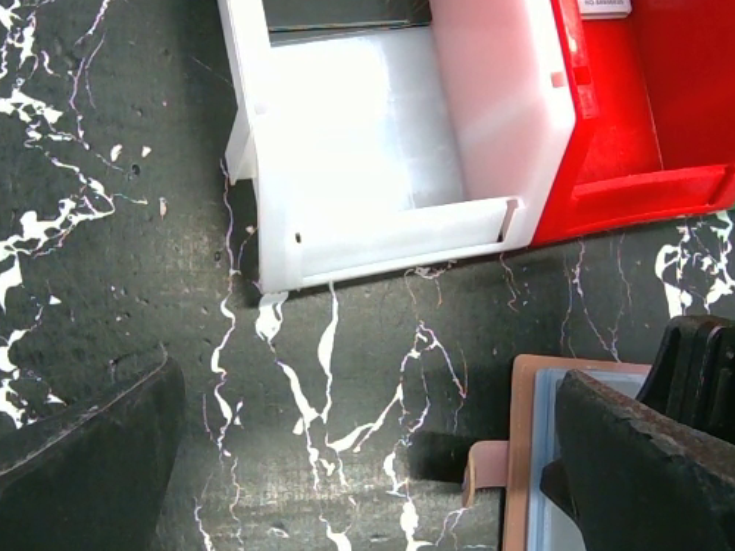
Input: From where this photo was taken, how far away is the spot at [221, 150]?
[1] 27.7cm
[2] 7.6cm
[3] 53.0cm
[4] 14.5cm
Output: [1]
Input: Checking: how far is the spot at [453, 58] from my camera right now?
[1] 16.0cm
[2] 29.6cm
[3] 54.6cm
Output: [2]
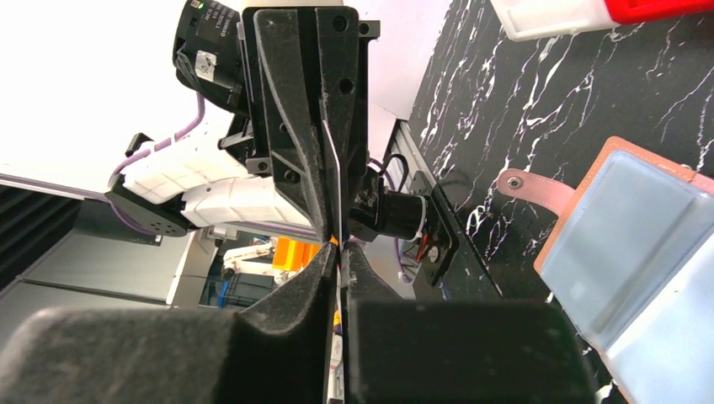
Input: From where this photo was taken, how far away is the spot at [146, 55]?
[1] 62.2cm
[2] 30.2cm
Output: [1]
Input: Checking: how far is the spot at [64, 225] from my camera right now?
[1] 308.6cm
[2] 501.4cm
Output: [1]
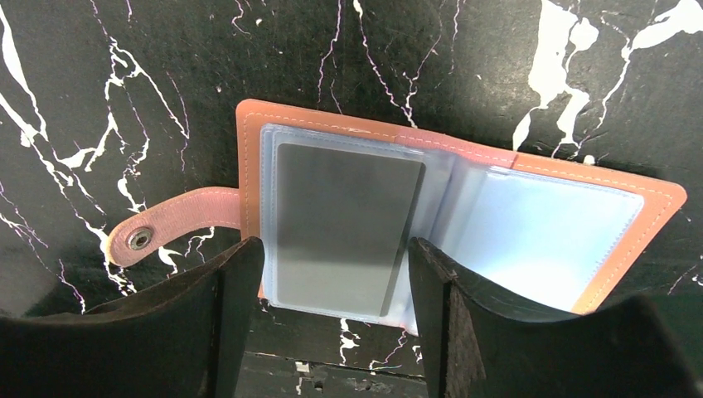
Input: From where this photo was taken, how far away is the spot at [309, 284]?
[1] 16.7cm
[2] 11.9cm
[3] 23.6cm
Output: [1]
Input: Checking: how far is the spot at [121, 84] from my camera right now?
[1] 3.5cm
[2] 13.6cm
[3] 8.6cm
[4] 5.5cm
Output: [2]
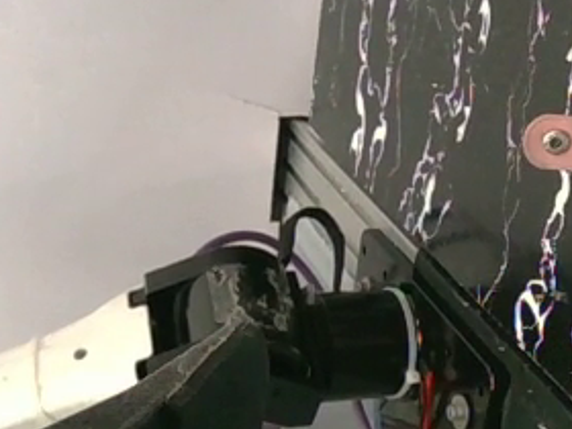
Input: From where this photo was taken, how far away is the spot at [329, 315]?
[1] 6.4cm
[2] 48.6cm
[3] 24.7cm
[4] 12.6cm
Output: [2]
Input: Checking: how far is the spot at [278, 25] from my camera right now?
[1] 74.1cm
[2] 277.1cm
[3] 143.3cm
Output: [1]
